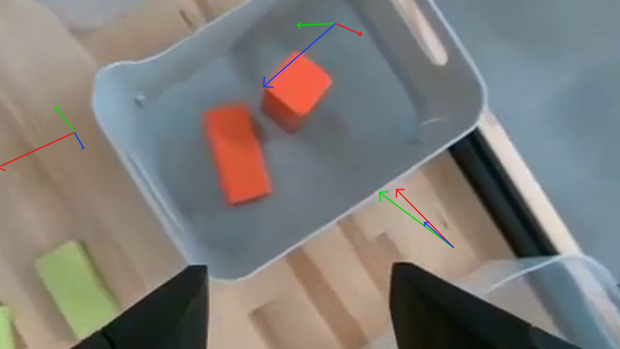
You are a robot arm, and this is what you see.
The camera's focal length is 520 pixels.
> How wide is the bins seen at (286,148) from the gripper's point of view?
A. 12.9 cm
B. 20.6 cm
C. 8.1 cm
B
